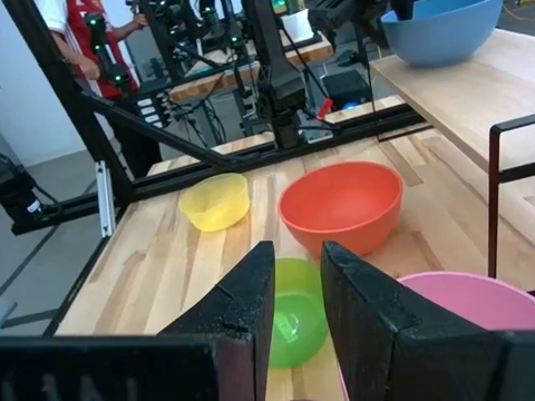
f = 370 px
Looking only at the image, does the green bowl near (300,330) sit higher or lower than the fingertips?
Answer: lower
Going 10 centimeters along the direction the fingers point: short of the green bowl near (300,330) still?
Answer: yes
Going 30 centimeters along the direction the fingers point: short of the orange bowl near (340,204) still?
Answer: yes
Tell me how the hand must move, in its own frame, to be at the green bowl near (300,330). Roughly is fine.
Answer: right 2 centimeters, down 20 centimeters and forward 21 centimeters
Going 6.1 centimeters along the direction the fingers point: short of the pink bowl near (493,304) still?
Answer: yes
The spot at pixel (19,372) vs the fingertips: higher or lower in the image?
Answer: lower
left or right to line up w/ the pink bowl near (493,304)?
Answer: right
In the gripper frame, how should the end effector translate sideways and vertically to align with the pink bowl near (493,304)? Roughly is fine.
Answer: right 16 centimeters and down 11 centimeters
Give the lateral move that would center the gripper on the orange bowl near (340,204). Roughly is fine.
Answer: right 9 centimeters
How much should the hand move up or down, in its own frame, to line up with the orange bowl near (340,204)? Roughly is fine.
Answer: down 13 centimeters
